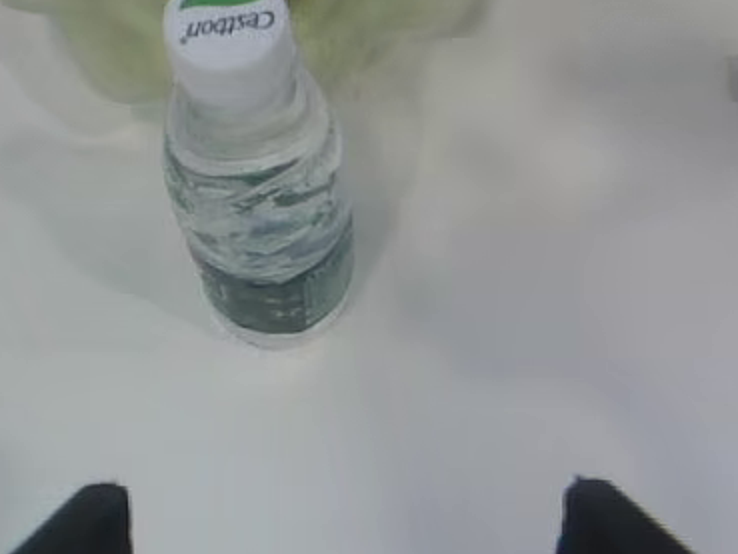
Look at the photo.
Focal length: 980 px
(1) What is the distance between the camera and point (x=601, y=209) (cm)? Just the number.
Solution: 42.0
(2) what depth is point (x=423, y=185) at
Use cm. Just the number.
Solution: 42.5
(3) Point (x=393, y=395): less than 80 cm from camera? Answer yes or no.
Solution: Yes.
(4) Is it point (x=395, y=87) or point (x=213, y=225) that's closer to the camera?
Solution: point (x=213, y=225)
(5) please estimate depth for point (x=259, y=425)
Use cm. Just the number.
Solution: 38.3
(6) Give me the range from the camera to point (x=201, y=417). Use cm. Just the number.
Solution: 38.4
